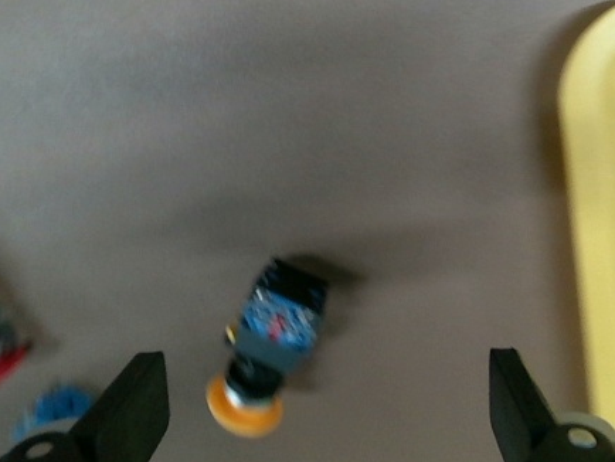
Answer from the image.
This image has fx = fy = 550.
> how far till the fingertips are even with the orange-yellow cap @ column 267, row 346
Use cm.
About 9 cm
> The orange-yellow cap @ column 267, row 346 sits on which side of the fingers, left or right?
Left
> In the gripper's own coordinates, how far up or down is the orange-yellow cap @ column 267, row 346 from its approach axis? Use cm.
Down by 4 cm
